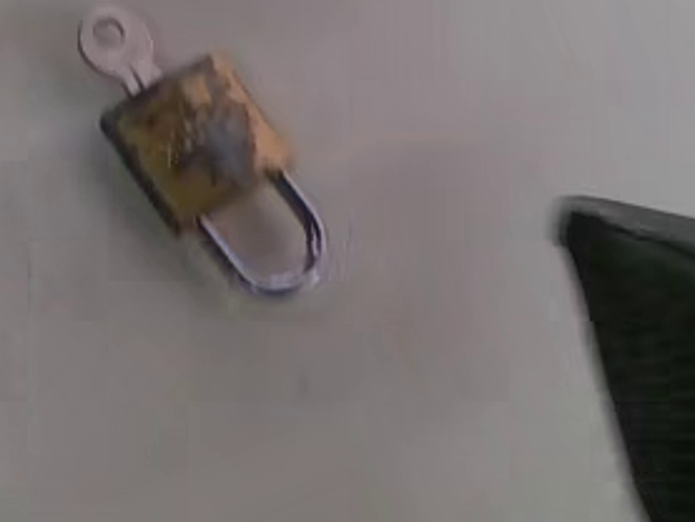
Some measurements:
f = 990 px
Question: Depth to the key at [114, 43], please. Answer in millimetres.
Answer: about 161 millimetres

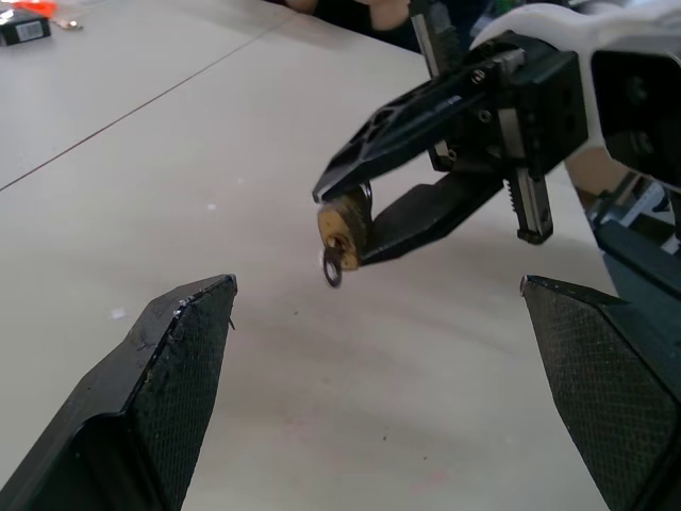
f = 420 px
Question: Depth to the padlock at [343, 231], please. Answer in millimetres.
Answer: about 140 millimetres

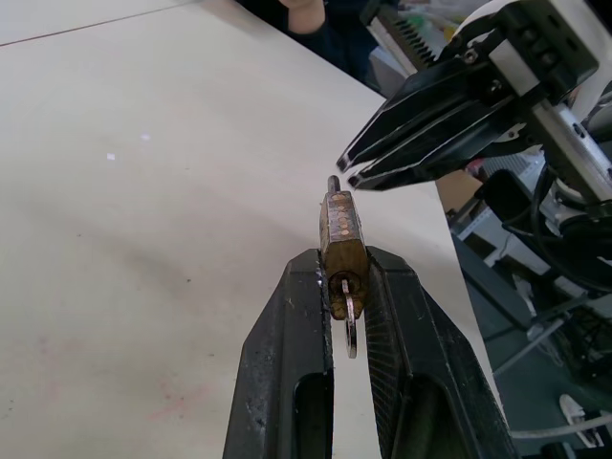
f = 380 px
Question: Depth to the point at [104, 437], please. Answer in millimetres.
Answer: about 122 millimetres

